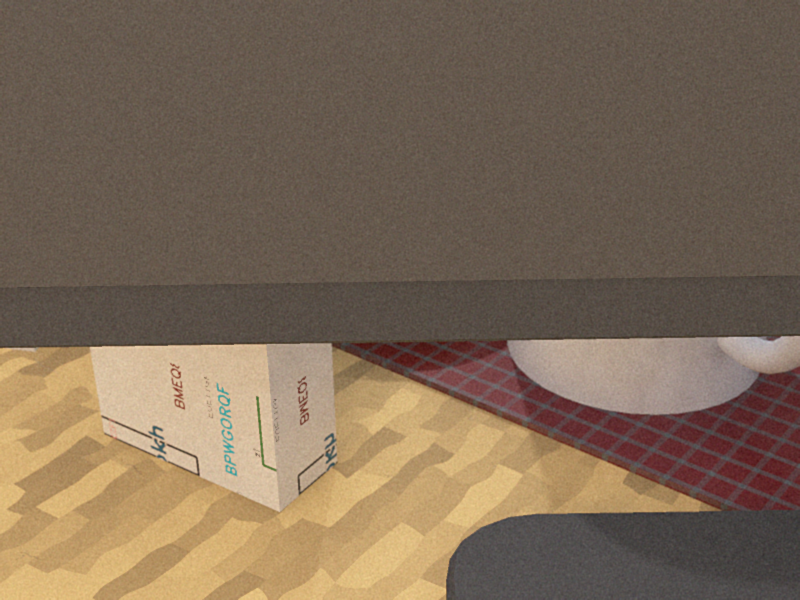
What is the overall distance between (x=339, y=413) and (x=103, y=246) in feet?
0.674

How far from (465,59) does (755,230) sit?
0.053 metres

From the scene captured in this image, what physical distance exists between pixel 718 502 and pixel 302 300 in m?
0.191

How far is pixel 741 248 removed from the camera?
17.6 centimetres

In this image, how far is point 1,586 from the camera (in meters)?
0.303

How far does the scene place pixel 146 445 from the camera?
0.352 meters

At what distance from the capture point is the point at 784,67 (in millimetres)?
162

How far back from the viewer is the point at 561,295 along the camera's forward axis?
180mm

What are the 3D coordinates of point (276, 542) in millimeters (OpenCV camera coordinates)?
(-35, 68, 317)

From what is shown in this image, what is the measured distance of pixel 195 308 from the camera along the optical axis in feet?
0.593

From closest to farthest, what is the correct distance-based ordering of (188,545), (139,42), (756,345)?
(139,42)
(188,545)
(756,345)

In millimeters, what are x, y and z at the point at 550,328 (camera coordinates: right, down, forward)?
(24, 5, 183)

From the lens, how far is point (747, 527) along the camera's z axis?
0.305m

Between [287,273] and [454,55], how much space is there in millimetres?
43

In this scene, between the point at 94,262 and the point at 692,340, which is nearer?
the point at 94,262

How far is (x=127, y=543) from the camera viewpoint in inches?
12.51

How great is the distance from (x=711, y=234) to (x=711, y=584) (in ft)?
0.464

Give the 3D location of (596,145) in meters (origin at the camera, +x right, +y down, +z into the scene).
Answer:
(0.029, -0.023, 0.168)

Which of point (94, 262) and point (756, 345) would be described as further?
point (756, 345)

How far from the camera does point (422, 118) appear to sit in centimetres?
16.5

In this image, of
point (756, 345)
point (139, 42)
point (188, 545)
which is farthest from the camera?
point (756, 345)

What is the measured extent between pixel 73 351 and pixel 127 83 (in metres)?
0.266
